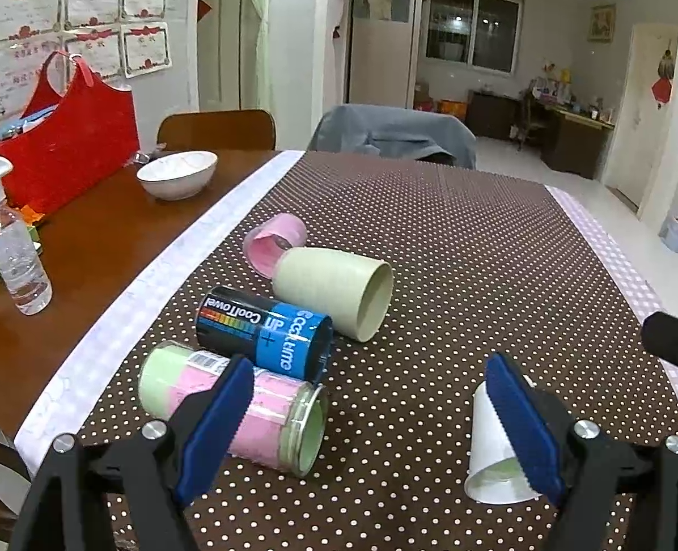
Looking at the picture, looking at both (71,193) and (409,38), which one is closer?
(71,193)

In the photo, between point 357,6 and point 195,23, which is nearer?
point 195,23

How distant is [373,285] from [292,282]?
3.28 inches

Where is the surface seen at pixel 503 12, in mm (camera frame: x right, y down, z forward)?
(2189, -3653, 3412)

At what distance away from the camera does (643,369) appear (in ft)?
0.91

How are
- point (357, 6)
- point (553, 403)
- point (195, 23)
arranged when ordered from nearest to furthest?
point (553, 403) → point (195, 23) → point (357, 6)

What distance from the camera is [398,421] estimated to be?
0.868ft

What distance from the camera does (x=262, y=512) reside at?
0.652ft

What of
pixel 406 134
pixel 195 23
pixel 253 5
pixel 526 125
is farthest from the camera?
pixel 526 125

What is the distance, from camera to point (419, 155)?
0.98 m

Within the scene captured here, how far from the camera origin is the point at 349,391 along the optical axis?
29.1 cm

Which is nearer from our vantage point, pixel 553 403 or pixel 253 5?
pixel 553 403

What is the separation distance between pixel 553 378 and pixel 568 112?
404.6 centimetres

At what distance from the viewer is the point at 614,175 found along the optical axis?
2.95 meters

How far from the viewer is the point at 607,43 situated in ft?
8.23

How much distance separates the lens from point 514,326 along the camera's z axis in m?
0.35

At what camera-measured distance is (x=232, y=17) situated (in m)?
1.78

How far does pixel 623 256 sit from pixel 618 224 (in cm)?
258.8

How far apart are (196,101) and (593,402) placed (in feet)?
5.76

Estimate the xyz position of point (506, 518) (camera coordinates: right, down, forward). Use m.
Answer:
(0.117, 0.180, 0.187)

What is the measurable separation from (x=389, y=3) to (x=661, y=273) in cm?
357.9

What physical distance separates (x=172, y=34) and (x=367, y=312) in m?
1.45

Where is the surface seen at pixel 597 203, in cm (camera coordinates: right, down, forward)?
(242.4, -67.8, 258.7)
